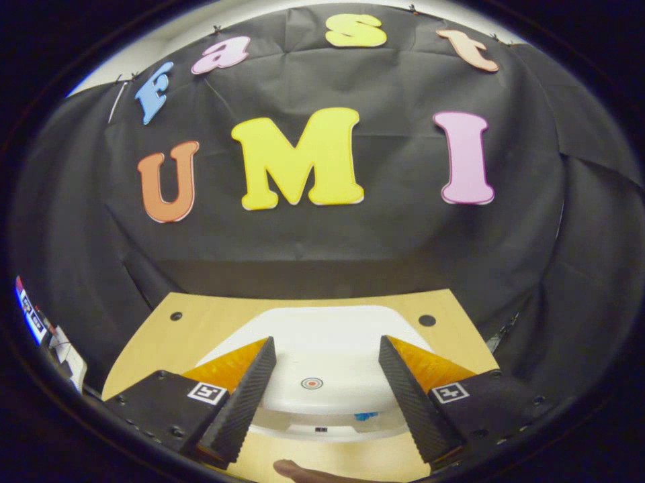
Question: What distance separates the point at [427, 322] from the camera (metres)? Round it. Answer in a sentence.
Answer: From the viewpoint of this photo, the point at [427, 322] is 0.54 metres away.

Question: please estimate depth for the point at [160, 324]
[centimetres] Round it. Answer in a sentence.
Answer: The point at [160, 324] sits 57 centimetres from the camera.

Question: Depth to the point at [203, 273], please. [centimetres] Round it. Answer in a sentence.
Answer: The point at [203, 273] lies at roughly 71 centimetres from the camera.

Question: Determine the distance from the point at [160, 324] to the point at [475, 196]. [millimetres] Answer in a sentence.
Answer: The segment joining the point at [160, 324] and the point at [475, 196] has a length of 1135 millimetres.

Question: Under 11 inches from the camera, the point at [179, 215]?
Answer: No

